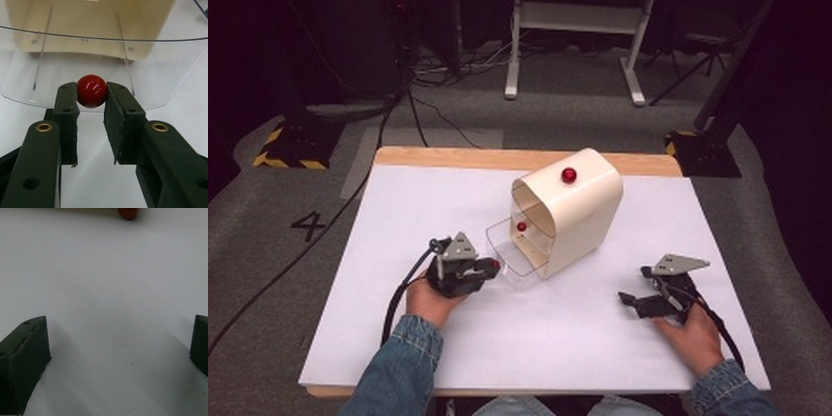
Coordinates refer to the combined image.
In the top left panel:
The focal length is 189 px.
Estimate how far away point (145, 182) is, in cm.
7.5
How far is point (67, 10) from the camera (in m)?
0.255
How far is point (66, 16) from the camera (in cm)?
24.6
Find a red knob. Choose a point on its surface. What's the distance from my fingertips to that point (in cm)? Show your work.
Where the fingertips would meet: at (94, 107), depth ≈ 11.2 cm
Red knob: at (91, 91), depth ≈ 10.8 cm
Forward = object depth - fingertip depth = 10.8 - 11.2 = -0.4 cm
Right of the fingertips ≈ -0.2 cm
Down from the fingertips ≈ -0.9 cm
Straight-line distance = √(forward² + right² + down²) = √((-0.4)² + (-0.2)² + (-0.9)²) = 1.0 cm
